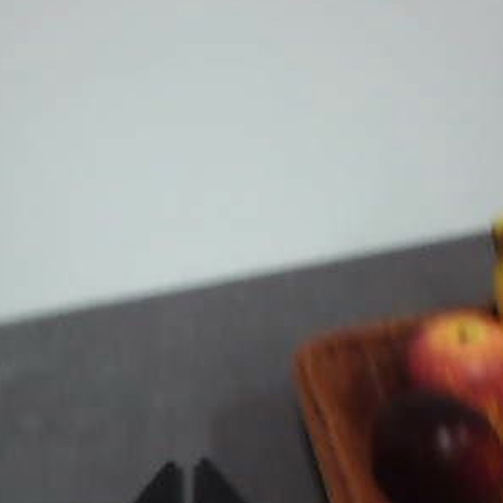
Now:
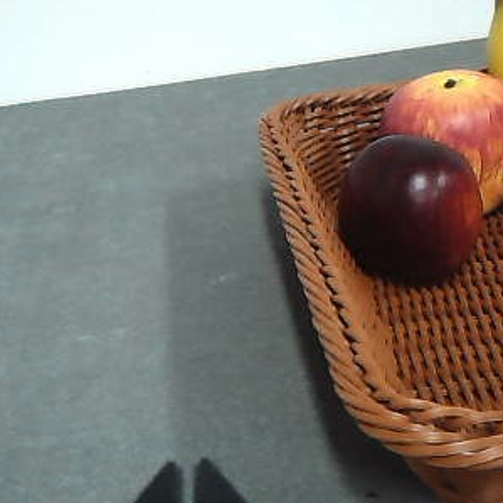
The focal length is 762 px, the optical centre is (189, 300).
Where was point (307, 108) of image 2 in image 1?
[335, 344]
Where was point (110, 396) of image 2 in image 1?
out of view
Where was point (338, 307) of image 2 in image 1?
out of view
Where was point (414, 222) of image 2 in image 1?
[442, 476]
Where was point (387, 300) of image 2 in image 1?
out of view
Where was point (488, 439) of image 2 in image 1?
out of view
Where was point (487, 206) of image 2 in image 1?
out of view
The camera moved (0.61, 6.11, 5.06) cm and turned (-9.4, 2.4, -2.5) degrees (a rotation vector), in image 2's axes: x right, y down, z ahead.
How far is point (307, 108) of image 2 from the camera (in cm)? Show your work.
In image 1: (335, 344)
Lens distortion: small
Corrected for the turn = (335, 344) rotated by (9.4, -2.4, 2.5) degrees = (303, 224)
Shift in y = 224 − 108 = 116 px
Pixels from centre = 224 − 300 = -76 px
Depth = (focal length × move down − pixels from centre × move ahead) / shift = (762 × 6.11 − (-76) × 5.06) / 116 = (4655.82 − (-384.56)) / 116 = 5040.38 / 116 = 43.5 cm
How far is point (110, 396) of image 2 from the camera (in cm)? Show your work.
In image 1: out of view, so can't triangulate
Depth by eye ≈ 33.7 cm
